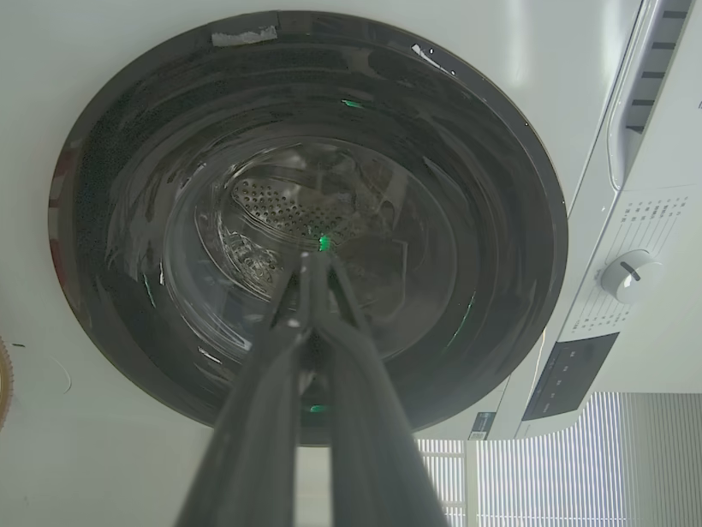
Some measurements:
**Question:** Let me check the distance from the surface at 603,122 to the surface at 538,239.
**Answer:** Roughly 4.4 inches

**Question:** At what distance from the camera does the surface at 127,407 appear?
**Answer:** Roughly 23.8 inches

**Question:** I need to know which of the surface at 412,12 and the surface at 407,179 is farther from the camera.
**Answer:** The surface at 407,179

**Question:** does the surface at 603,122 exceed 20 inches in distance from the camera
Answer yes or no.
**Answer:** No

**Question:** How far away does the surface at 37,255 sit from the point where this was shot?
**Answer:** Roughly 17.5 inches

